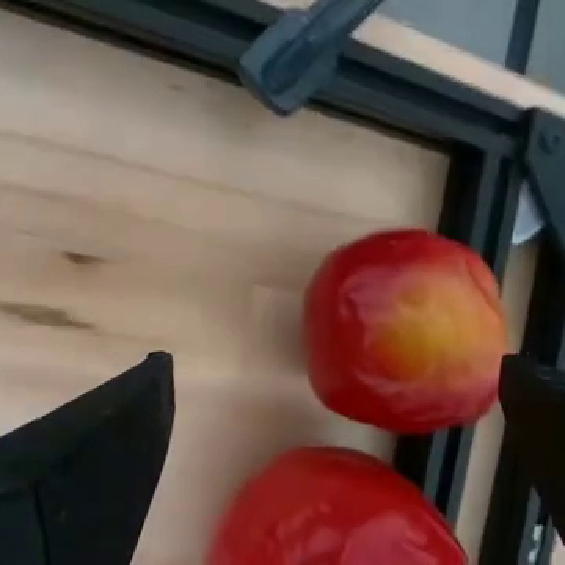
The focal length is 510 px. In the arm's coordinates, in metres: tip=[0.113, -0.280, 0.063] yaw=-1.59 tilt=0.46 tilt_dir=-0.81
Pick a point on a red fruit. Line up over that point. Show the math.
Red fruit: at (404, 314)
Going straight down, the gripper lands at: (261, 330)
Error right in the picture ≈ 0.027 m
Error up in the picture ≈ 0.010 m
Picture right, in the arm's axes = (cos(yaw), sin(yaw)) = (cos(-1.59), sin(-1.59)) = (-0.019, -1.000)
Picture up, in the arm's axes = (-sin(yaw), cos(yaw)) = (1.000, -0.019)
Move = error right × picture right + error up × picture up = 0.027 × (-0.019, -1.000) + 0.010 × (1.000, -0.019) = (0.009, -0.027) m
Goal = tip + move = (0.113, -0.280) + (0.009, -0.027) = (0.122, -0.307) m
Length of the move = √(0.009² + (-0.027)²) = 0.028 m
Lined up before the move (within 0.02 m)? 0.028 ≥ 0.02, so no
